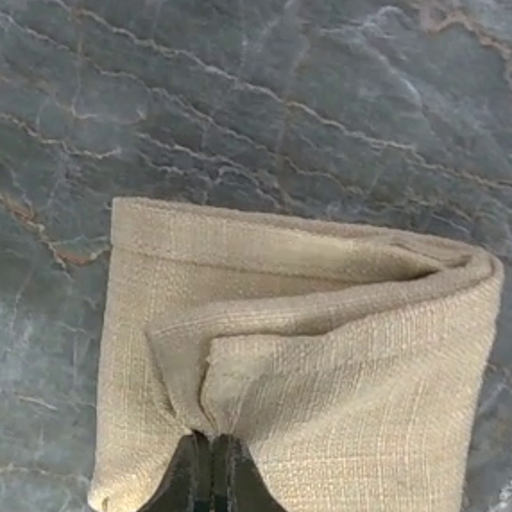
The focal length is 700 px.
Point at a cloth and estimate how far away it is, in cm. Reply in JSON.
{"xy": [324, 342], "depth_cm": 13.8}
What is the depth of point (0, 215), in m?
0.168
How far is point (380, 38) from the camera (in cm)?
14.9
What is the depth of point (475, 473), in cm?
18.0
